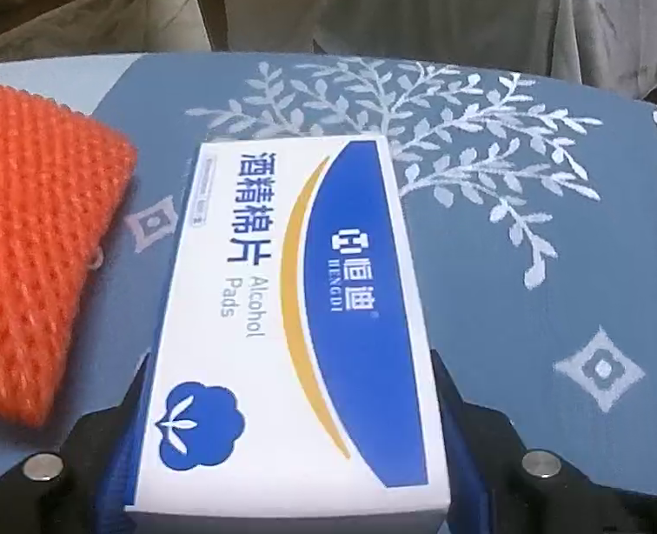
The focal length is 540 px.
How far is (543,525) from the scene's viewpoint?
67mm

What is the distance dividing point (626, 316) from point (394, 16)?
36.59 inches

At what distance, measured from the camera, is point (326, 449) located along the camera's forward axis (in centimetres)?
8.7

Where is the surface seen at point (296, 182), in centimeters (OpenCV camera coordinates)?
(-0.8, -2.1, 13.2)

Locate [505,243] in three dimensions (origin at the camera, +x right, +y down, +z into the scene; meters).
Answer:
(0.070, -0.009, 0.204)

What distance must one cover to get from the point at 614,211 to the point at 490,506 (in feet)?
0.58

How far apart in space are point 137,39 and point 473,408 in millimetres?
1609

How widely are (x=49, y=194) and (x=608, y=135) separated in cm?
25.5

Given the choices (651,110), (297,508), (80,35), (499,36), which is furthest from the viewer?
(80,35)

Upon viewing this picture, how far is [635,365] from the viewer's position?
164mm

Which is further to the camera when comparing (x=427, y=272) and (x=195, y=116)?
(x=195, y=116)

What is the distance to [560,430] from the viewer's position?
155 mm

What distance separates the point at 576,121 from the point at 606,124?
1.8 cm

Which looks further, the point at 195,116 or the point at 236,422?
the point at 195,116

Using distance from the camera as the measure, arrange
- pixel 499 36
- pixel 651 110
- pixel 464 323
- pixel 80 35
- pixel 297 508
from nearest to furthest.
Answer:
pixel 297 508 → pixel 464 323 → pixel 651 110 → pixel 499 36 → pixel 80 35

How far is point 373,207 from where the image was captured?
125mm

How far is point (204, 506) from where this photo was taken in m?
0.08

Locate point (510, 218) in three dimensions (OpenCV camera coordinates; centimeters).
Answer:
(7.5, -1.9, 21.1)

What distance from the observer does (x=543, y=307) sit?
18.4cm

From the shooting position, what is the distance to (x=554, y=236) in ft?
0.67

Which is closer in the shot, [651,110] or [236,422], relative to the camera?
[236,422]

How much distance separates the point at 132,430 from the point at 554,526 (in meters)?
0.07

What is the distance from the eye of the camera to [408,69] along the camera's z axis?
27.9 cm
